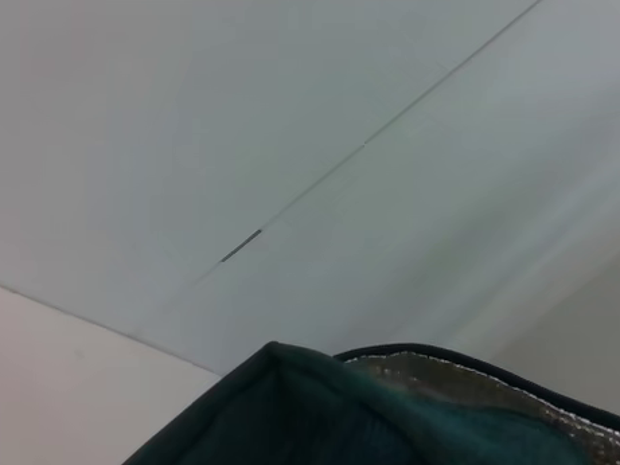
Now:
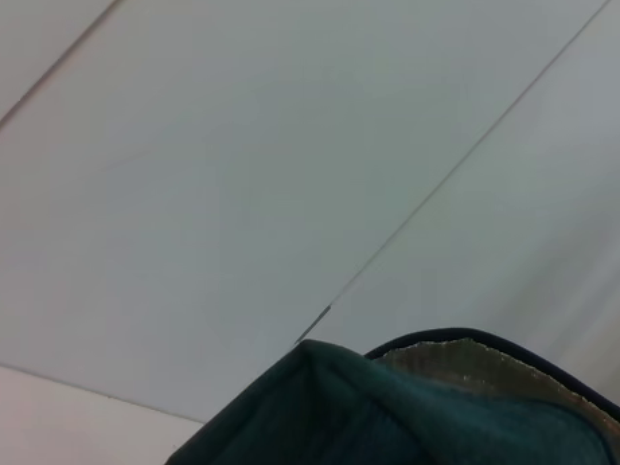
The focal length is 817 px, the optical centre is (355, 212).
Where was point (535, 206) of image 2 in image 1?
[483, 156]
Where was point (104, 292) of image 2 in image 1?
[17, 182]
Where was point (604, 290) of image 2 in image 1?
[533, 249]
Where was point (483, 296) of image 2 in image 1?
[416, 239]
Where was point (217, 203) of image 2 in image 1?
[154, 104]
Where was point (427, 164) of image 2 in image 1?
[382, 97]
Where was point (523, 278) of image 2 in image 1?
[458, 227]
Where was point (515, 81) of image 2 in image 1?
[486, 24]
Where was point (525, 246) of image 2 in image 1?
[465, 195]
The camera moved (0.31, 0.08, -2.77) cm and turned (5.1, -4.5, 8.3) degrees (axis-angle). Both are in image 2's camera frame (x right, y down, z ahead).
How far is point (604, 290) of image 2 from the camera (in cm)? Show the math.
Same point in image 1: (533, 249)
Lens distortion: small
With the camera's turn undone = (533, 249) rotated by (-5.1, 4.5, -8.3) degrees = (612, 292)
Shift in x = 612 − 604 = 8 px, too small to triangulate
Depth by eye ≈ 116.1 cm
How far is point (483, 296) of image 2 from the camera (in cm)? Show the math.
Same point in image 1: (416, 239)
Lens distortion: small
With the camera's turn undone = (416, 239) rotated by (-5.1, 4.5, -8.3) degrees = (490, 299)
Shift in x = 490 − 483 = 7 px, too small to triangulate
Depth by eye ≈ 89.5 cm
